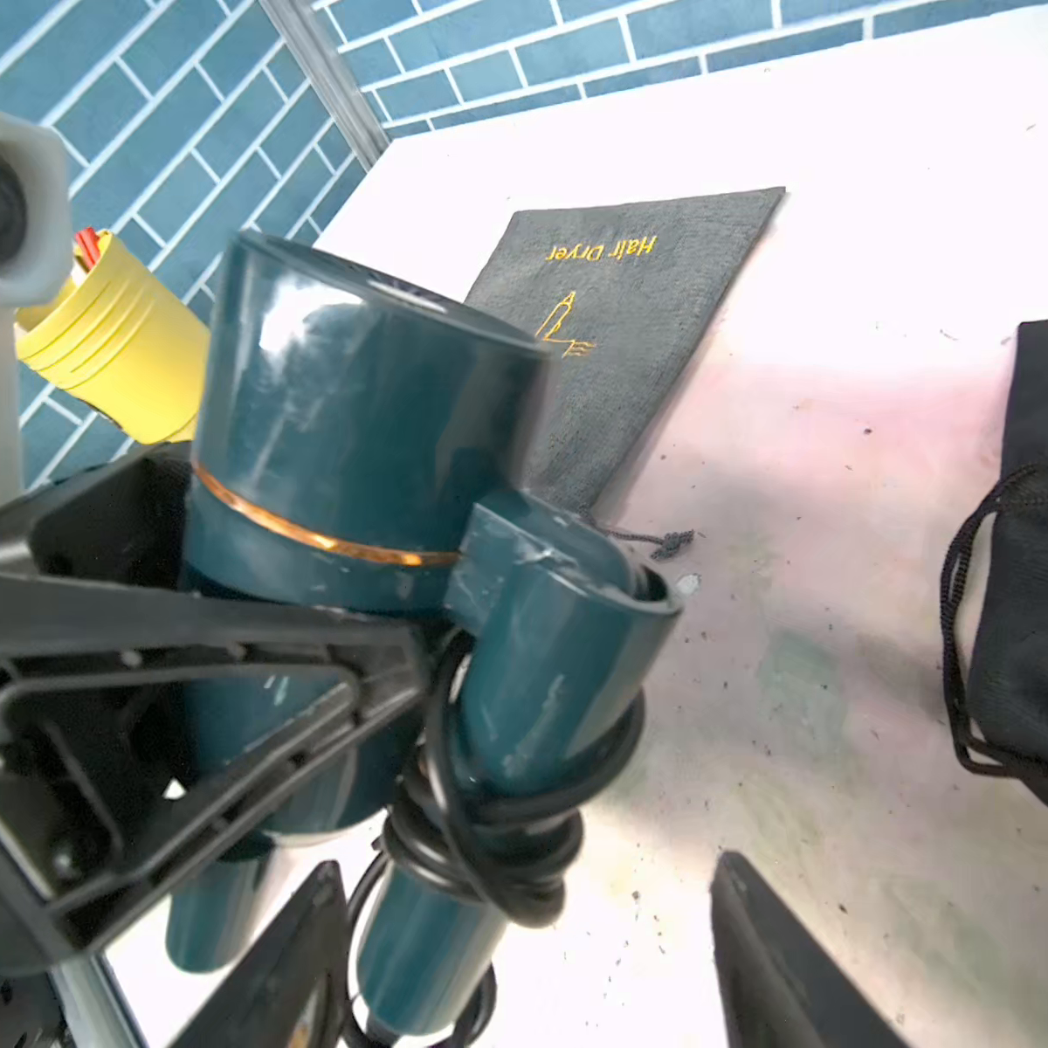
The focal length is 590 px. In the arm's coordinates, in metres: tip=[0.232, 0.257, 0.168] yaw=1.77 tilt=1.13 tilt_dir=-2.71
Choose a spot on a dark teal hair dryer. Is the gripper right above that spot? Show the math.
Dark teal hair dryer: pixel (375, 395)
Spot straight below the gripper: (558, 892)
Error right in the picture ≈ 0.001 m
Error up in the picture ≈ 0.053 m
Picture right, in the arm's axes = (cos(yaw), sin(yaw)) = (cos(1.77), sin(1.77)) = (-0.198, 0.980)
Picture up, in the arm's axes = (-sin(yaw), cos(yaw)) = (-0.980, -0.198)
Move = error right · picture right + error up · picture up = 0.001 · (-0.198, 0.980) + 0.053 · (-0.980, -0.198) = (-0.052, -0.010) m
Goal = tip + move = (0.232, 0.257) + (-0.052, -0.010) = (0.180, 0.247) m
Length of the move = √((-0.052)² + (-0.010)²) = 0.053 m
Lined up (within 0.02 m)? 0.053 ≥ 0.02, so no
